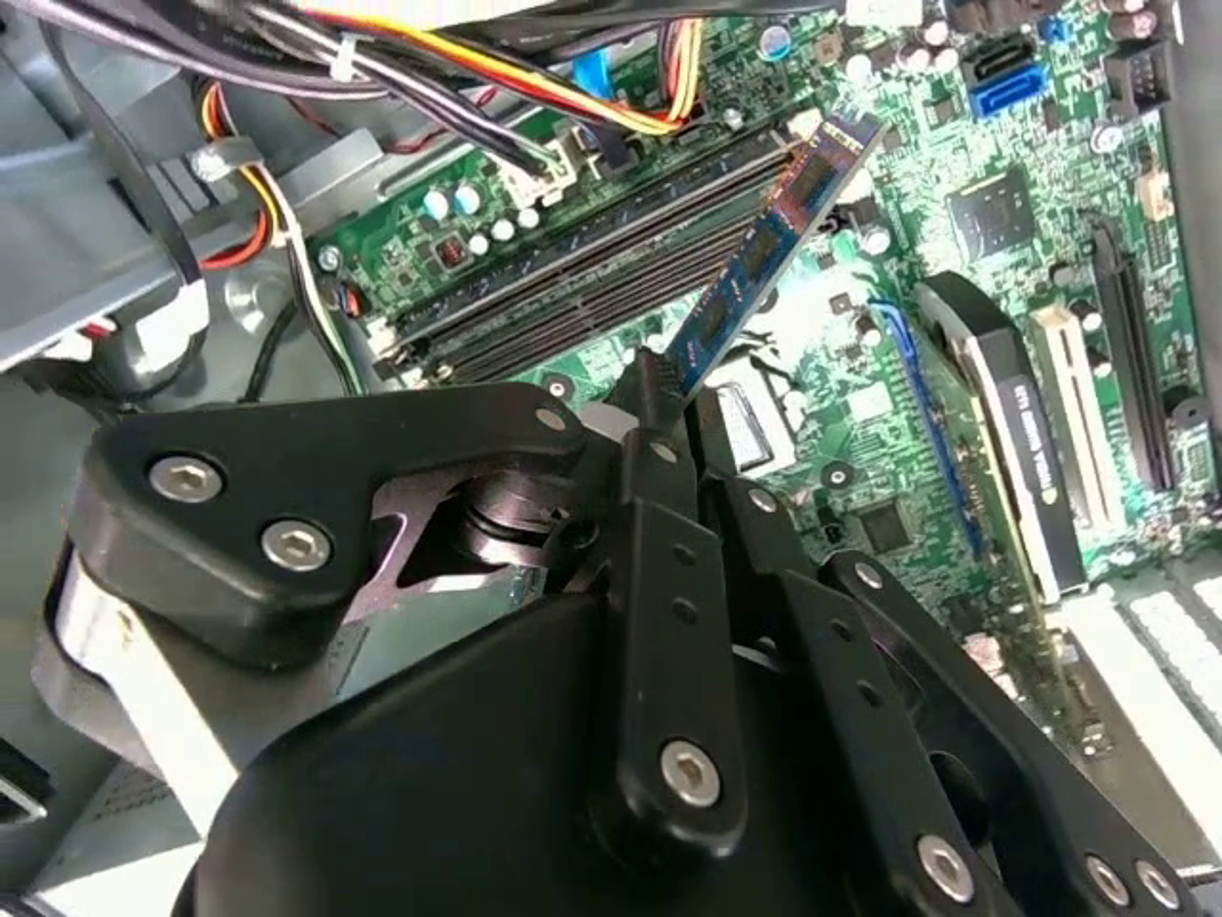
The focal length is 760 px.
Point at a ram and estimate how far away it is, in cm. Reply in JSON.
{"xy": [774, 237], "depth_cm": 15.6}
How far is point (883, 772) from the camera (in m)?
0.075
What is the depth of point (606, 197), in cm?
23.0
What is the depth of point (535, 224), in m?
0.227
